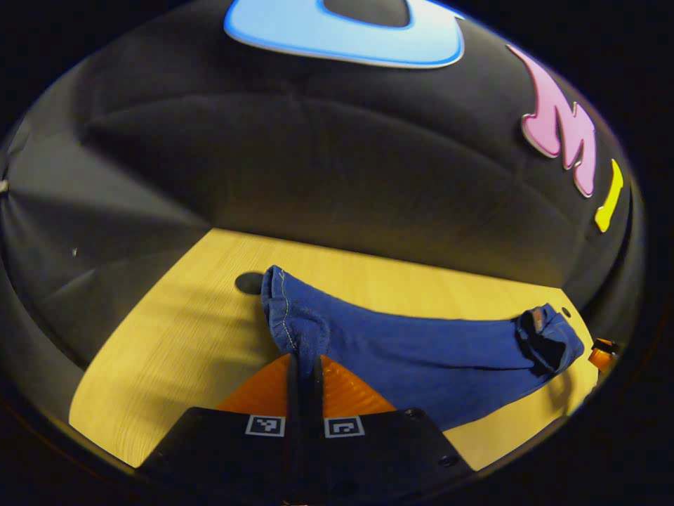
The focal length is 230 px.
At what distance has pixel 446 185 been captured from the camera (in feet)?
0.899

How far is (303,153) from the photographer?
0.838 feet

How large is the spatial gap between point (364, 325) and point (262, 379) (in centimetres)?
16.4

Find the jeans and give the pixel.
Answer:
[421,344]

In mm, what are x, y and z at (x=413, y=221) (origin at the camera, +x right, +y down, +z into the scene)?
(120, -56, 338)

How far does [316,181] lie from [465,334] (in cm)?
32.3

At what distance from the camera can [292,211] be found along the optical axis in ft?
1.141

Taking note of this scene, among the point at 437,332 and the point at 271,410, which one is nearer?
the point at 271,410

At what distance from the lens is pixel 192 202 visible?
33.4 cm

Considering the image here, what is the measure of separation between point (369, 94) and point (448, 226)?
254mm

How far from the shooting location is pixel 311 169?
0.276 m

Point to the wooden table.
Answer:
[175,351]

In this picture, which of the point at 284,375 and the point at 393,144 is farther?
the point at 393,144

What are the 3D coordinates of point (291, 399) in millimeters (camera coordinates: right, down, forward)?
(-19, 76, 82)

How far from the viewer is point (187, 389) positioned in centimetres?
14.9

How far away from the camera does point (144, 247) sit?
12.09 inches

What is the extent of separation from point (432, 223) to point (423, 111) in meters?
0.198

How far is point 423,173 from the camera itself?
0.869ft

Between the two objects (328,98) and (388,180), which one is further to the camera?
(388,180)
